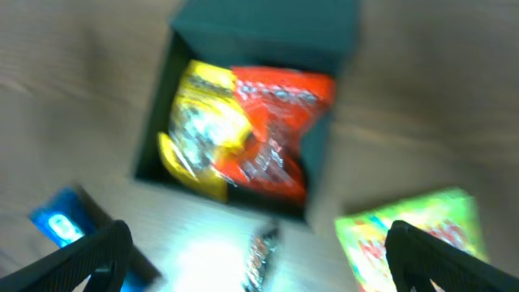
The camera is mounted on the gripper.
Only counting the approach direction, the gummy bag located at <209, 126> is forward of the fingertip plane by 0.221 meters.
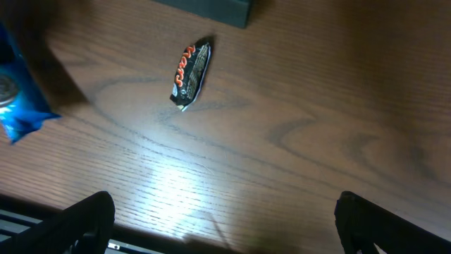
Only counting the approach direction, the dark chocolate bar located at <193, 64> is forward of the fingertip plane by 0.180 meters.
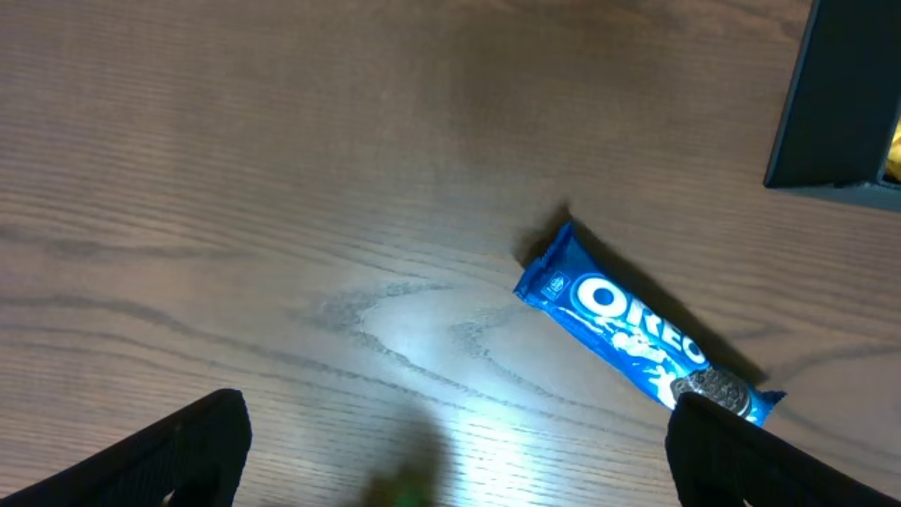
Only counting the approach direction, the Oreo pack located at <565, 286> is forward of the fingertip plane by 0.162 meters.
